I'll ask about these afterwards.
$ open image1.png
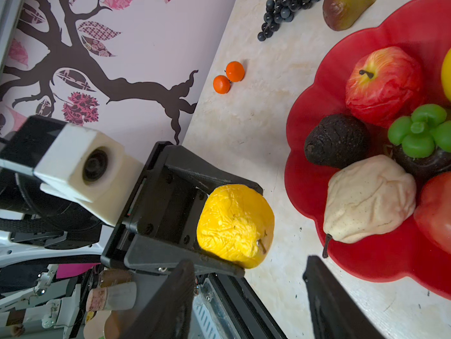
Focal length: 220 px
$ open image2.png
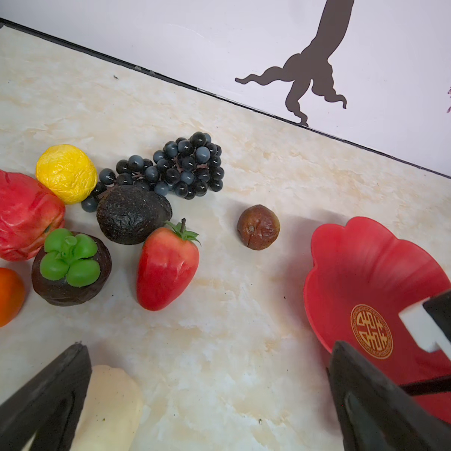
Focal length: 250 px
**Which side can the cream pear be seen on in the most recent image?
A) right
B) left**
B) left

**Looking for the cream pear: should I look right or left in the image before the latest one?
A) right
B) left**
A) right

